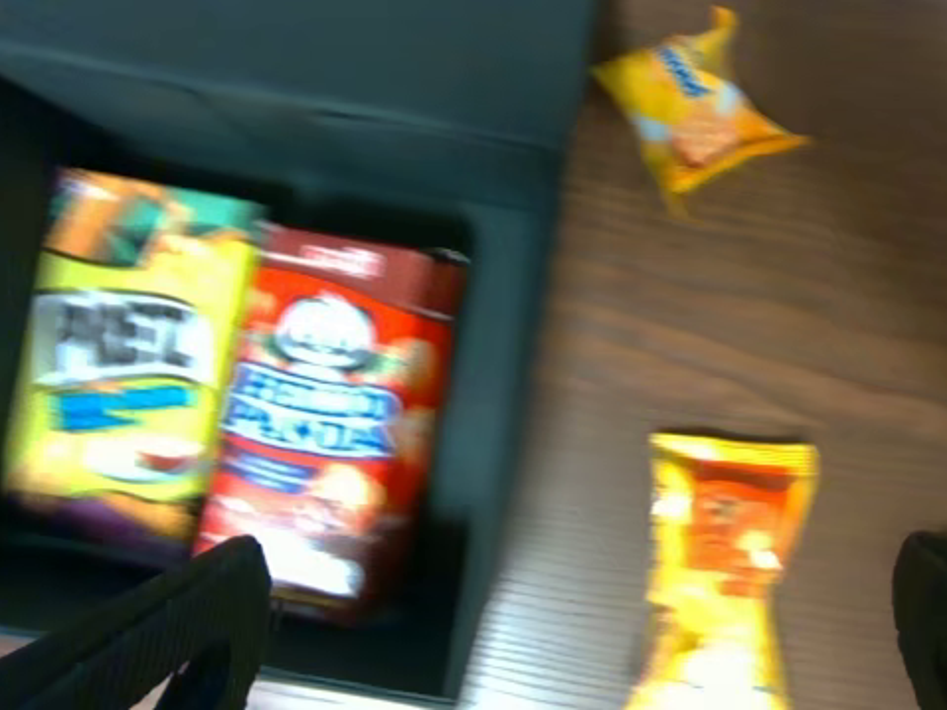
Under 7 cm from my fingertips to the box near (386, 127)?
nope
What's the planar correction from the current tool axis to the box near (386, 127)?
6.0 cm left / 5.1 cm up
